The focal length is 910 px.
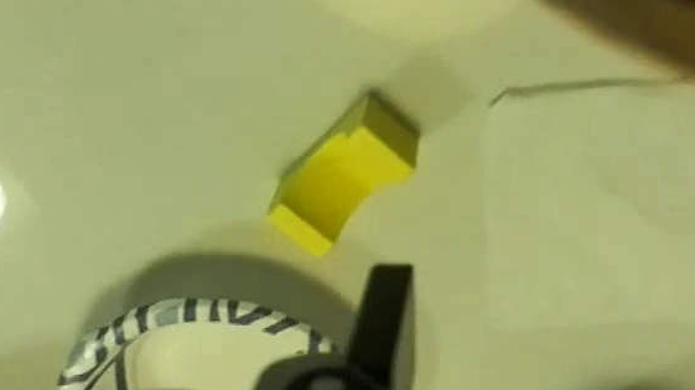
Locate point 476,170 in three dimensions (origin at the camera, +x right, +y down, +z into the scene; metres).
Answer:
(0.056, -0.011, 0.394)

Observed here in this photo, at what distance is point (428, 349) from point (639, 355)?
10.6cm

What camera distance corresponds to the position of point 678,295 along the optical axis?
16.42 inches

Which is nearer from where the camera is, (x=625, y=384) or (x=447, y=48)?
(x=447, y=48)

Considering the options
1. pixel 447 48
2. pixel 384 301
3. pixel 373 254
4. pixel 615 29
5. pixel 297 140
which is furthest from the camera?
pixel 373 254

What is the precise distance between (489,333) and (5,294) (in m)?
0.23

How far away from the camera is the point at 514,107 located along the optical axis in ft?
1.23

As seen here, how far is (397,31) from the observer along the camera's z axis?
0.36 meters

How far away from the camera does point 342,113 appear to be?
0.39m

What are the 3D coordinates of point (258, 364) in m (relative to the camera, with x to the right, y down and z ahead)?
(-0.043, 0.084, 0.461)

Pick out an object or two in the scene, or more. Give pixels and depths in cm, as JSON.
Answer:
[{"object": "white napkin", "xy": [621, 206], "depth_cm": 39.5}]

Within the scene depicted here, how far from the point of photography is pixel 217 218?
16.59 inches

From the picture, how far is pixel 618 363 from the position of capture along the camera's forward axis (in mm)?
443

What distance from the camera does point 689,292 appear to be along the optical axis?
416mm

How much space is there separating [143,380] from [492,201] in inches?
7.99

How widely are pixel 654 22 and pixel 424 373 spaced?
0.924ft

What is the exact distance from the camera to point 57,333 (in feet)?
1.53

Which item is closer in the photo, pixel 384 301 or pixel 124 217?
pixel 384 301
